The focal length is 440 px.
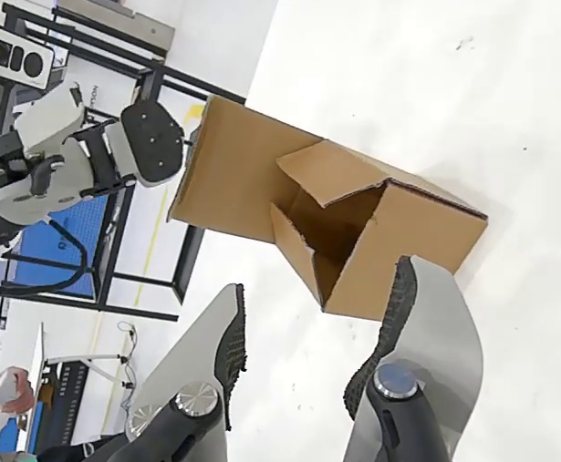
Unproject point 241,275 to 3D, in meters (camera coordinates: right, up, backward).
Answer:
(-0.054, -0.059, -0.545)

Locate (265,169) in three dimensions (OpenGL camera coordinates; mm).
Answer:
(-13, 40, -308)

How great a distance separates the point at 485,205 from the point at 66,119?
0.249m

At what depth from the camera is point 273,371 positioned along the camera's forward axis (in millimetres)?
436

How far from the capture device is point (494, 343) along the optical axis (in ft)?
0.788

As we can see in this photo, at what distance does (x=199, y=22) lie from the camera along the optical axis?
11.350 feet

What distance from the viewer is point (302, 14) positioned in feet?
1.841

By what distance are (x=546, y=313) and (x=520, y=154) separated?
9.4 cm

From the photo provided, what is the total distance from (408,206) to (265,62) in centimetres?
45.9

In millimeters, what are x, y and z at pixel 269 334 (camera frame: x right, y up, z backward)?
(-16, -113, -460)

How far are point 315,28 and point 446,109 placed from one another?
0.262 m

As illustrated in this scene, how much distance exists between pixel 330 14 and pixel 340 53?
6.9cm

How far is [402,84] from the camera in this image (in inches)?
14.53

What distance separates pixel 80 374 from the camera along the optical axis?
361.3 centimetres

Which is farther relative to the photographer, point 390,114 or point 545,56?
point 390,114

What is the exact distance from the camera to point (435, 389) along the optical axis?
84mm

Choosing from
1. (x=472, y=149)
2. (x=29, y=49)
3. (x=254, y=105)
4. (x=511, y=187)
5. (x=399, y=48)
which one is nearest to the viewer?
(x=511, y=187)

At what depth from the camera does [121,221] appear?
4.372 feet

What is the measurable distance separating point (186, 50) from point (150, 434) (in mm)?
3866

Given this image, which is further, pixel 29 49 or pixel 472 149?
pixel 29 49

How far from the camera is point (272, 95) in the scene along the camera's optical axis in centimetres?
58.9

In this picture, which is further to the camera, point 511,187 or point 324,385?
point 324,385

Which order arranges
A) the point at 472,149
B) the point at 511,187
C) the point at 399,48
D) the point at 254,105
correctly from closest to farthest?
1. the point at 511,187
2. the point at 472,149
3. the point at 399,48
4. the point at 254,105
